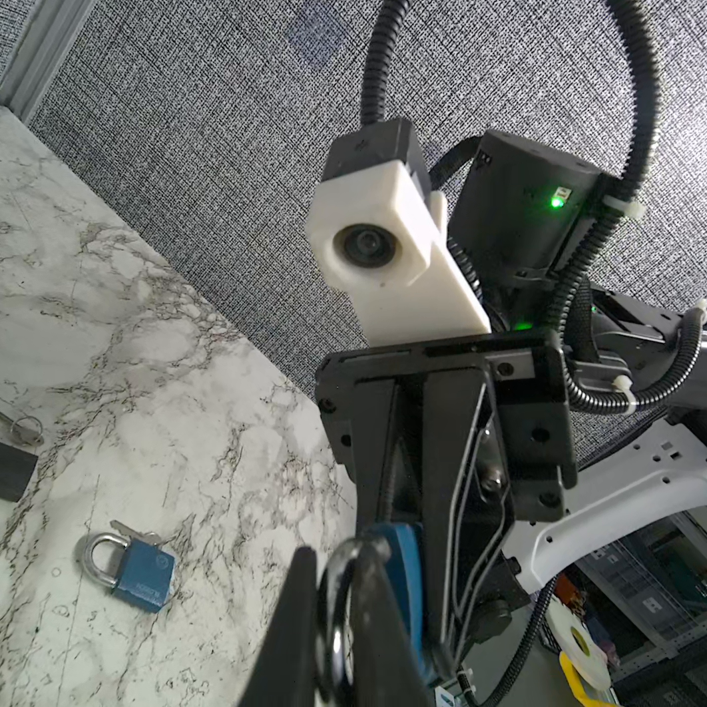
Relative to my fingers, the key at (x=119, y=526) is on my left.
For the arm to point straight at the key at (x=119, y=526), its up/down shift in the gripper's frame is 7.5 inches down.
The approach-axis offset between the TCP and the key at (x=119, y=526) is 6.8 inches.
